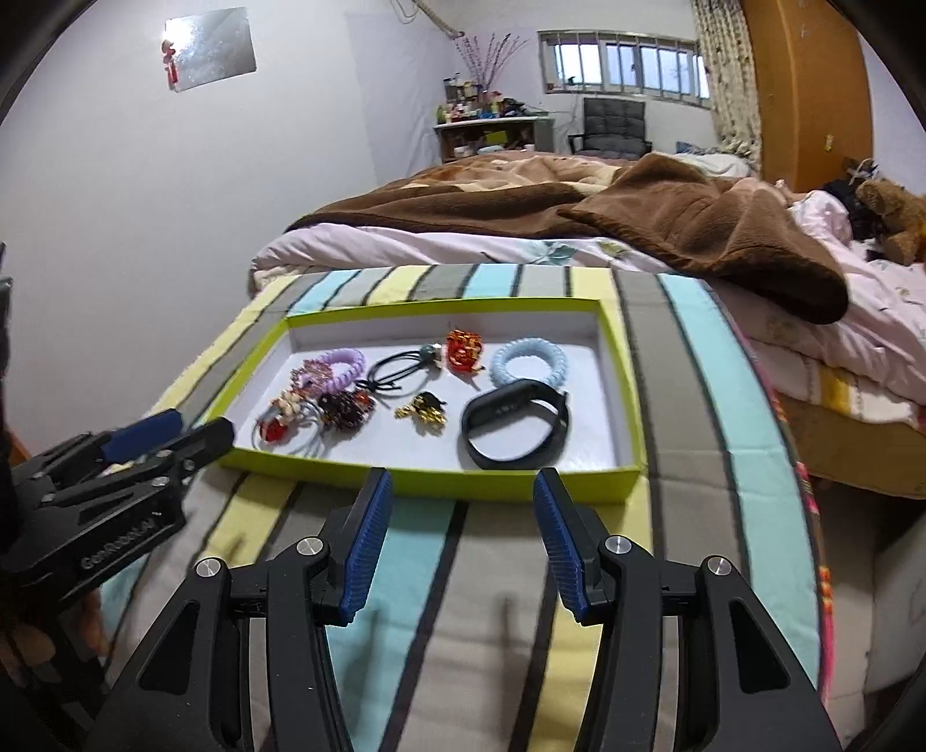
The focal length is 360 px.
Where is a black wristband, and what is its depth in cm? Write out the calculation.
Pixel: (493, 405)
Opposite edges: (461, 424), (568, 424)
Apparent span = 568 - 461 = 107 px
Real span ≈ 6.1 cm
Depth = focal length * real span / apparent span = 360 * 6.1 / 107 = 20.5 cm
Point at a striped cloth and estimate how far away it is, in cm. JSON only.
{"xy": [464, 651], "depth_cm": 12.3}
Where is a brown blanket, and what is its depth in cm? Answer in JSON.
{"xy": [734, 231], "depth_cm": 35.7}
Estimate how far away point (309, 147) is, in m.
1.239
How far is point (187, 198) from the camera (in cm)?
84.3
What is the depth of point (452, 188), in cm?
75.2
